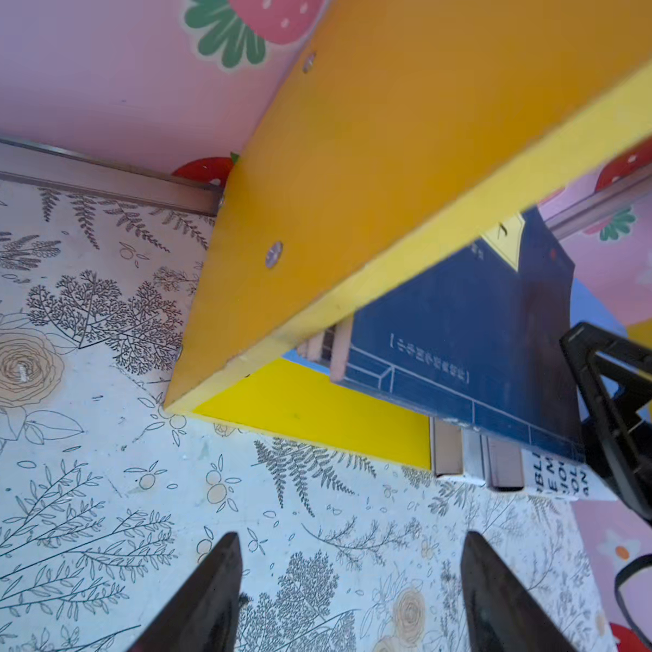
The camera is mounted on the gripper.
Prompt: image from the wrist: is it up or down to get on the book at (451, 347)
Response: up

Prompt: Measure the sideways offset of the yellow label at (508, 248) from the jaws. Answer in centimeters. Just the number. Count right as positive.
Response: 8.7

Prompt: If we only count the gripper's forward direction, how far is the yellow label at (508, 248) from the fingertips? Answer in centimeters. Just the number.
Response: 13.8

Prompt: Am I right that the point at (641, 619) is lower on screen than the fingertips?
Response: yes

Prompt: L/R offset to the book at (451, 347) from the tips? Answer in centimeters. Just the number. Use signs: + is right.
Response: 4.2

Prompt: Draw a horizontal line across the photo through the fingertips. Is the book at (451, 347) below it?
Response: no

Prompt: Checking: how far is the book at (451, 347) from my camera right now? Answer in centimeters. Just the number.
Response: 15.2

